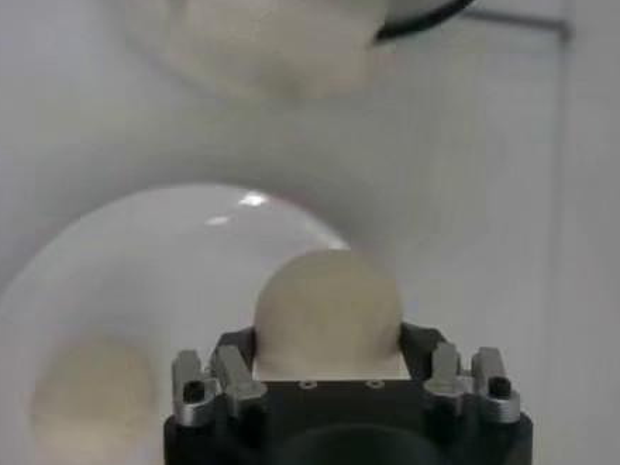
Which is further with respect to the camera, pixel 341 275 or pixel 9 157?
pixel 9 157

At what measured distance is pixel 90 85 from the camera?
13.80 inches

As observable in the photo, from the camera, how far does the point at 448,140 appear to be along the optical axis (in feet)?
1.49

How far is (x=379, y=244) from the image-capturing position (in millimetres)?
427

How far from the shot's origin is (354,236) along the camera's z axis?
419 millimetres

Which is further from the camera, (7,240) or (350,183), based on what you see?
(350,183)

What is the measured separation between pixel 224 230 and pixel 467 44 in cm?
31.0

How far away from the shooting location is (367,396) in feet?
0.51

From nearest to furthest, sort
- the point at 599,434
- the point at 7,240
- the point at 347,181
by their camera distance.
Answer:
1. the point at 7,240
2. the point at 347,181
3. the point at 599,434

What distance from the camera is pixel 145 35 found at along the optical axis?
365 mm

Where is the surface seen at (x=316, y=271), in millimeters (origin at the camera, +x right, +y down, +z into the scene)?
(3, 19, 227)

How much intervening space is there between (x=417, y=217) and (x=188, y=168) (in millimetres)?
215

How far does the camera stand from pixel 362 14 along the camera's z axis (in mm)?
196

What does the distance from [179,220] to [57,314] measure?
0.11 metres

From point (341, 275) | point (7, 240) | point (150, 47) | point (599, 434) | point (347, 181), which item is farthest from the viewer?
point (599, 434)

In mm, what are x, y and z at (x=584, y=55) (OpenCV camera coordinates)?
(302, -195, 508)

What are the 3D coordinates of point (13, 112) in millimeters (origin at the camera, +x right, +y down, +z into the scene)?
(-215, -87, 333)

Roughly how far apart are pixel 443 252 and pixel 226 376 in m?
0.33

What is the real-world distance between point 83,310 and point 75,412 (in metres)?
0.07

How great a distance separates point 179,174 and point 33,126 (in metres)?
0.11

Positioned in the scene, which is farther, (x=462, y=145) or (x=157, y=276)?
(x=462, y=145)

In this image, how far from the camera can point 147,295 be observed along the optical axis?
35.4 centimetres

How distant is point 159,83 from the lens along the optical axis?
367mm
